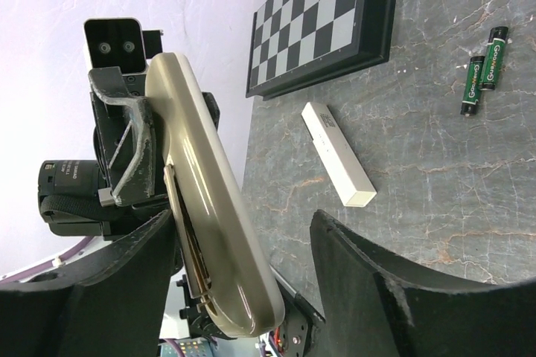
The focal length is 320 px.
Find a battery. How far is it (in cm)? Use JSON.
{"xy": [497, 41], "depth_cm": 22.3}
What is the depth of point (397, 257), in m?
0.091
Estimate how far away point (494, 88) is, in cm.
22.8
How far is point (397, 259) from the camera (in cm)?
8.9
